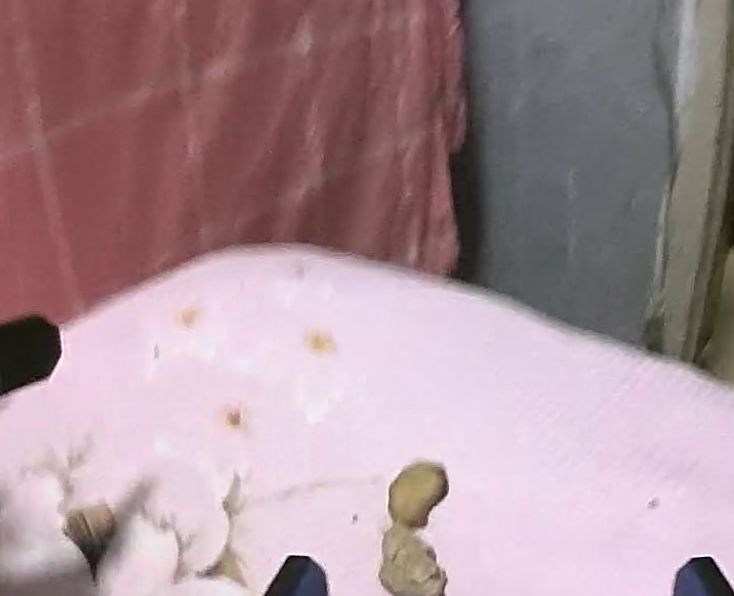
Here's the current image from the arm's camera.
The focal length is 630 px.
Question: Which lies at the greater depth: the pink checked cloth at <110, 58> or point <444, 556>?
Answer: The pink checked cloth at <110, 58>.

Question: Point <324, 218> is how far from the camera? Roughly is fine.
Answer: About 50 cm.

Question: Depth of point <420, 107> from the viewer? Roughly is fine.
Answer: About 54 cm.

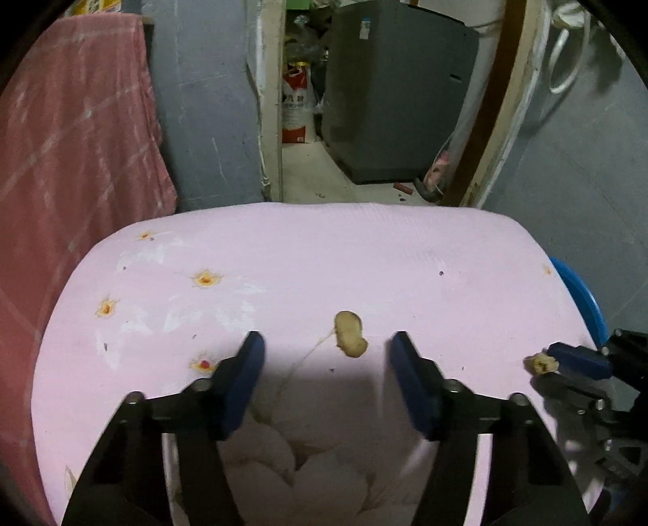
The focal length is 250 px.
Question: Which lies at the greater depth: the pink-covered table at <364, 251> or point <394, 416>?
Answer: The pink-covered table at <364, 251>.

Question: Point <470, 376> is how far from the camera? Roughly is fine.
Answer: About 11 cm.

Question: Depth of point <319, 410> from the viewer? Roughly is fine.
Answer: About 10 cm.

